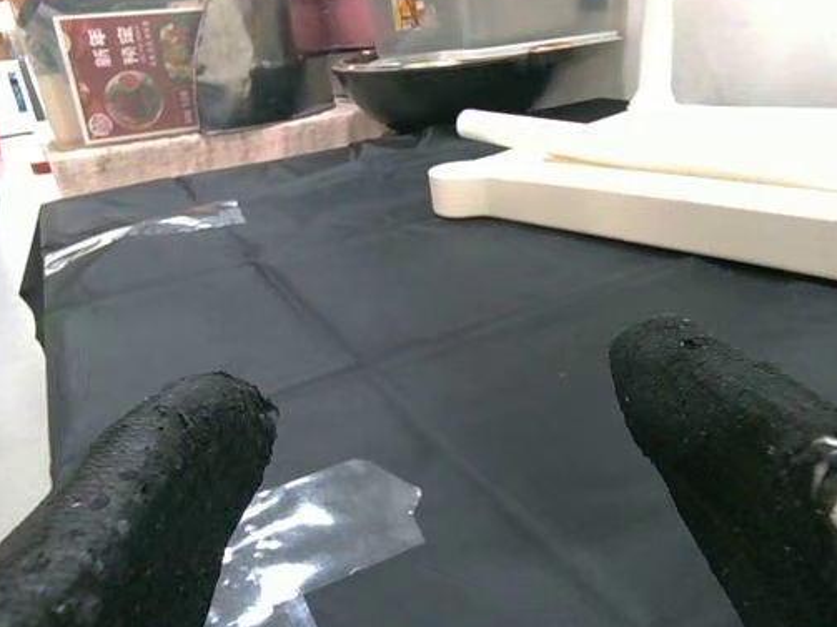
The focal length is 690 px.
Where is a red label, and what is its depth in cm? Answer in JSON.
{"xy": [128, 59], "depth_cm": 107.5}
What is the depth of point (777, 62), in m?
0.816
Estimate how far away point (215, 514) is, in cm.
8.3
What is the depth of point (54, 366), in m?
0.377
